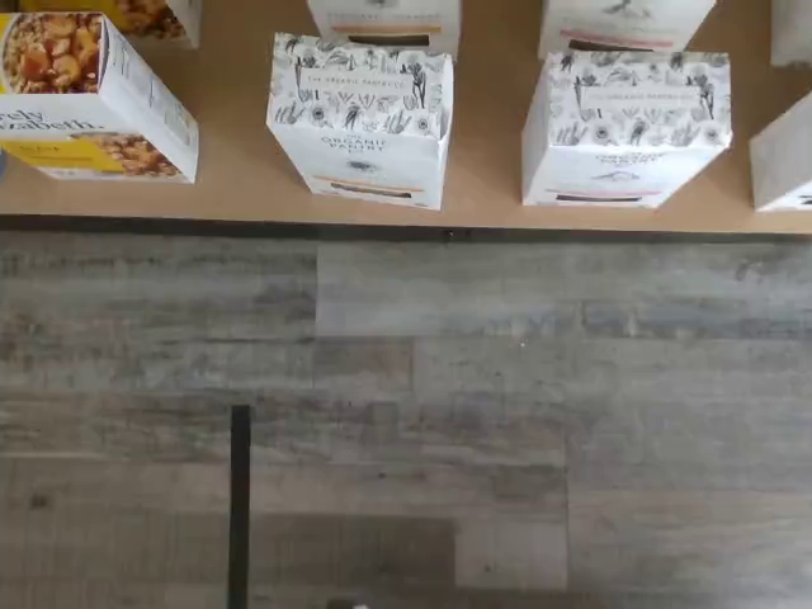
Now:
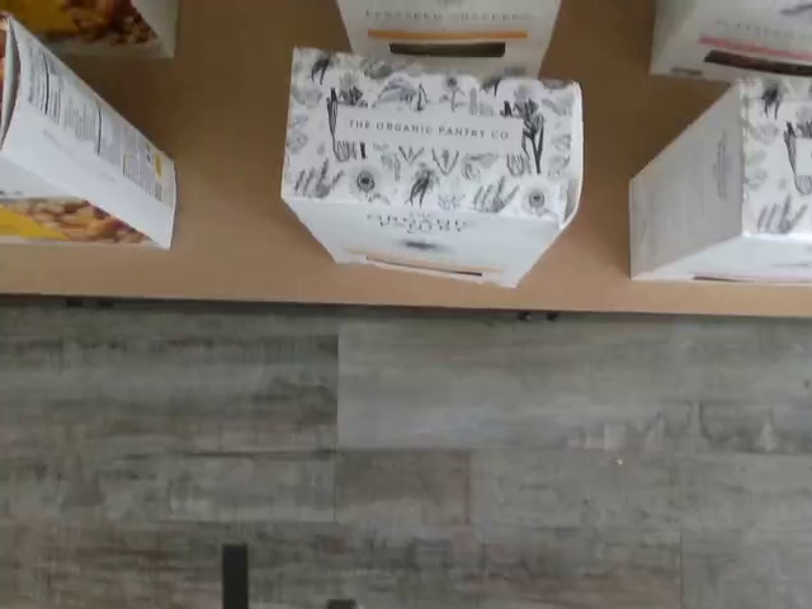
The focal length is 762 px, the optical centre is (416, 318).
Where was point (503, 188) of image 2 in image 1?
[402, 117]
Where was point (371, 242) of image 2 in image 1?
[329, 165]
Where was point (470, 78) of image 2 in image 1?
[381, 49]
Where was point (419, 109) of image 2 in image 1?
[350, 69]
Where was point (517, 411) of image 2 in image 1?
[448, 309]
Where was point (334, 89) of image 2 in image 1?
[299, 57]
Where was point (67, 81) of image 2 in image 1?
[134, 57]
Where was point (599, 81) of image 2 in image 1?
[501, 64]
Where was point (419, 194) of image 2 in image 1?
[351, 121]
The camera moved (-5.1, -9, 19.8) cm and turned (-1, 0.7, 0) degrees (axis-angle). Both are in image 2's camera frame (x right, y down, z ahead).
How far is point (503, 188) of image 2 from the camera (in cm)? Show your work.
In image 1: (402, 117)
Lens distortion: small
Corrected for the turn = (402, 117) rotated by (1, -0.7, 0) degrees = (393, 103)
Disparity in x = 393 - 503 = -110 px
Pixels from centre = 393 - 416 = -23 px
Depth = (focal length × move right - pixels from centre × move ahead) / disparity = (762 × (-5.1) - (-23) × 19.8) / (-110) = (-3886.2 - (-455.4)) / (-110) = -3430.8 / (-110) = 31.2 cm
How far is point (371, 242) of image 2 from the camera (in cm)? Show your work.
In image 1: (329, 165)
Lens distortion: small
Corrected for the turn = (329, 165) rotated by (1, -0.7, 0) degrees = (319, 151)
Disparity in y = 151 - 242 = -91 px
Pixels from centre = 151 - 318 = -167 px
Depth = (focal length × move down - pixels from centre × move ahead) / disparity = (762 × (-9) - (-167) × 19.8) / (-91) = (-6858 - (-3306.6)) / (-91) = -3551.4 / (-91) = 39.0 cm
